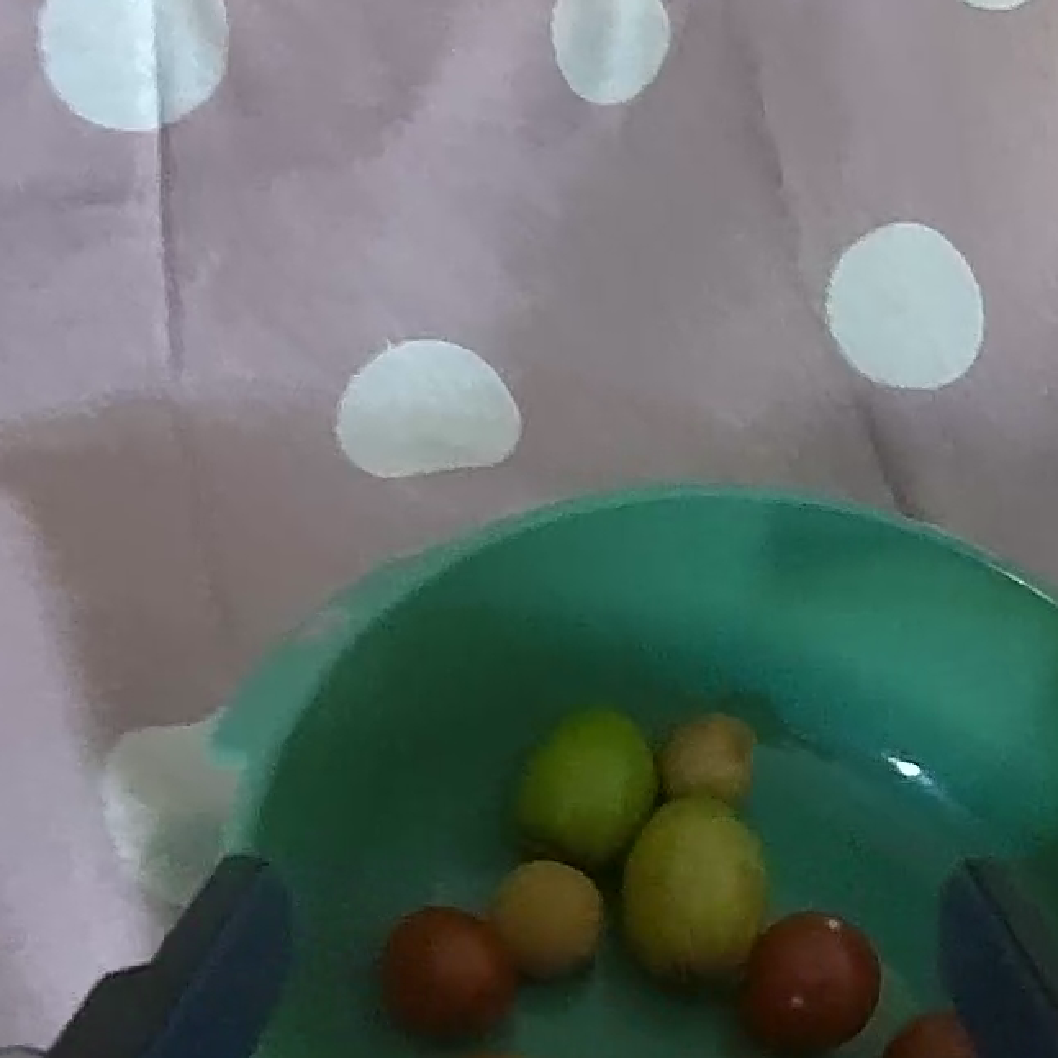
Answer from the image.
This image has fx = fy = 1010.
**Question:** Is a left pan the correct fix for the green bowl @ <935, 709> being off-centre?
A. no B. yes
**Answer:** A

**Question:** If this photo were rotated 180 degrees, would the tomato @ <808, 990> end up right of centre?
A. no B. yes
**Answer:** A

